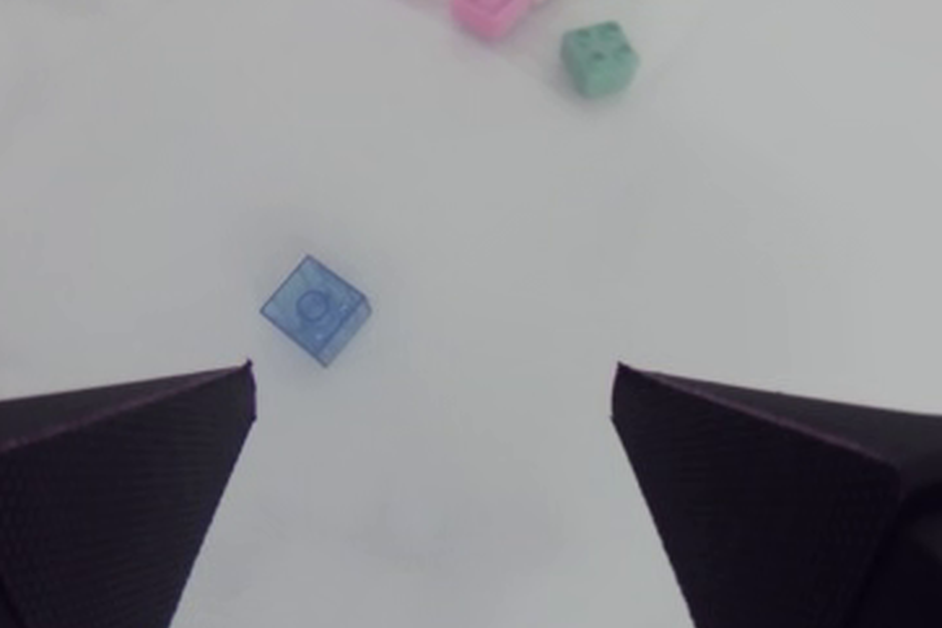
Does the width of the blue brick exceed 7 cm? (Y/N) Answer: N
How far off is the blue brick from whoever took this picture? Round it. Answer: Around 23 cm
